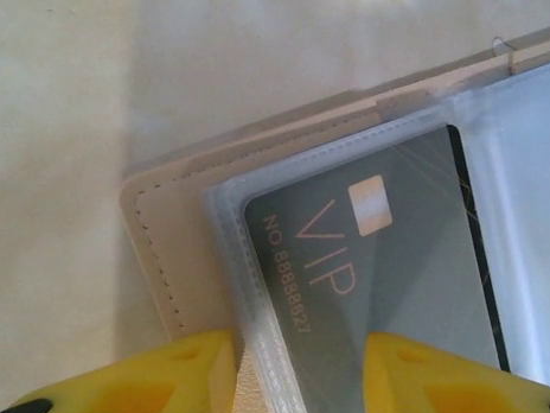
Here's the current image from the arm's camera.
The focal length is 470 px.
Give me the range from the camera to point [328, 8]. Roughly is fine.
Answer:
10 centimeters
What's the depth to point [249, 176]? Roughly is fine.
Answer:
10 centimeters
Tell me how far into the scene point [168, 370] sits, measured from the camera. Roughly is fine.
Answer:
8 centimeters
what depth is point [468, 293] at
Roughly is fine.
Answer:
11 centimeters
Which has the larger distance to the camera, point [30, 240] or point [531, 410]?
Answer:
point [30, 240]
Point [405, 2] — depth? Roughly is fine.
Answer:
11 centimeters
How far are point [328, 8] and point [405, 2] from each other? Roughly is fine.
Answer:
2 centimeters
